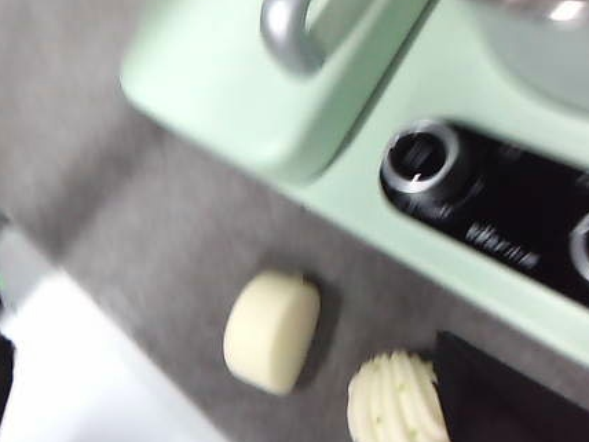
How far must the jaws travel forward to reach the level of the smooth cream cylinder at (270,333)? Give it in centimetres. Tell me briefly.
About 17.7 cm, forward only.
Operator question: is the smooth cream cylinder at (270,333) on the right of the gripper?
Yes.
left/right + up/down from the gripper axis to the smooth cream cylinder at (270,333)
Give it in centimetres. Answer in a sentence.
The gripper should go 2.5 cm right and 11.0 cm down.
